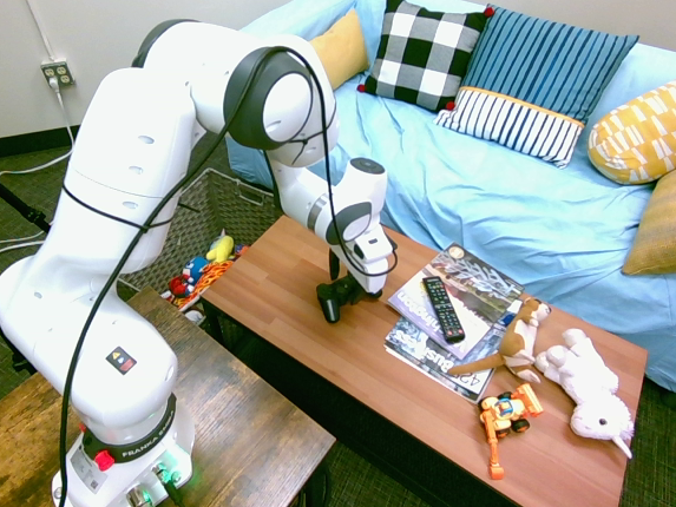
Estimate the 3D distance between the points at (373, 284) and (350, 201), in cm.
20.4
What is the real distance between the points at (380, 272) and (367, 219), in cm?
13.4
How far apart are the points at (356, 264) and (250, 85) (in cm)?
59.0
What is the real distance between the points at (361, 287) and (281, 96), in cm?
61.7
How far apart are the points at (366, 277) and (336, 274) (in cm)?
16.1
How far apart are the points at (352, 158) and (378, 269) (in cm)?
22.3
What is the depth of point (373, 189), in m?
0.836
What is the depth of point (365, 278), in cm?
93.6
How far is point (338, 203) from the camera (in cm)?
80.1
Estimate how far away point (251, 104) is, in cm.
42.7
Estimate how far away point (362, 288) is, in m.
0.985
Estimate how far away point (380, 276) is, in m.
0.917
